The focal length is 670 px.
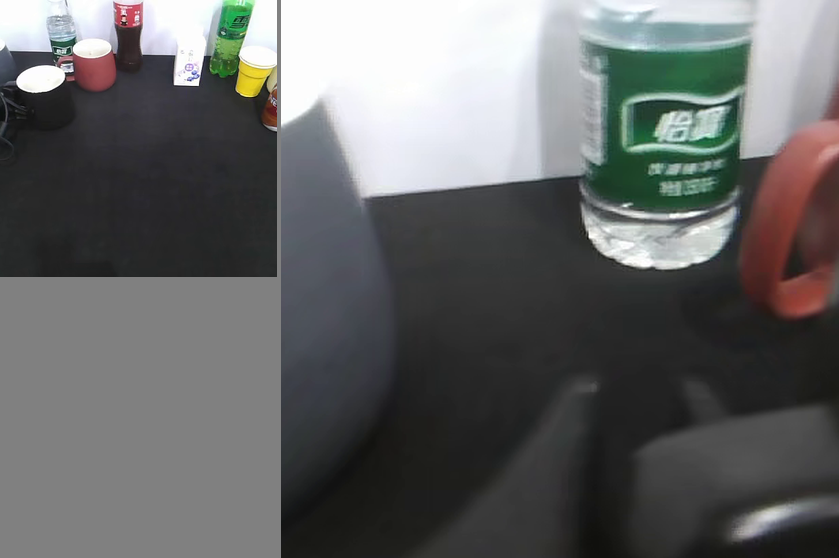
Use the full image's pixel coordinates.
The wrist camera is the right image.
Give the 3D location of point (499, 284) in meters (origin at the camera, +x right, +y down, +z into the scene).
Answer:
(-0.020, 0.002, 0.231)

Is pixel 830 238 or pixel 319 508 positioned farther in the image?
pixel 830 238

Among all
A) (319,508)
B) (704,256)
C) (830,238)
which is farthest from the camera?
(704,256)

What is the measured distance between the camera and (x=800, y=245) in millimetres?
219

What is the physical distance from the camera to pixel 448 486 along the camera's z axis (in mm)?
159

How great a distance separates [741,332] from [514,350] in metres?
0.069

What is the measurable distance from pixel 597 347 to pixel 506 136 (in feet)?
0.435

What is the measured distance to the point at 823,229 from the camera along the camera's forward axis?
19.8 cm

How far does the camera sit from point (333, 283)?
140mm

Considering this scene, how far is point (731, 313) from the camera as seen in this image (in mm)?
211

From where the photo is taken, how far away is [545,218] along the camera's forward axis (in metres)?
0.273

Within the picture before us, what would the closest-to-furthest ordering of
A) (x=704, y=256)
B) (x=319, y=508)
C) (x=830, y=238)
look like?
(x=319, y=508) → (x=830, y=238) → (x=704, y=256)

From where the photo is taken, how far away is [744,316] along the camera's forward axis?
0.688 ft

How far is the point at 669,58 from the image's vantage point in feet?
0.657

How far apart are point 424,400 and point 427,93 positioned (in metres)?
0.149

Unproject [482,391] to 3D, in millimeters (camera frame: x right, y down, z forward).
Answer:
(-21, 30, 186)

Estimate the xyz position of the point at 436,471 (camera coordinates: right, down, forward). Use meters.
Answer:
(-0.028, 0.045, 0.163)

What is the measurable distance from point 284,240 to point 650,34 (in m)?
0.125

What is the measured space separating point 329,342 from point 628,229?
117 mm

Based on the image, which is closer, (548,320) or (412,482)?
(412,482)

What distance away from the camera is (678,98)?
0.206 metres

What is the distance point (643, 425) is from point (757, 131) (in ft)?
0.671
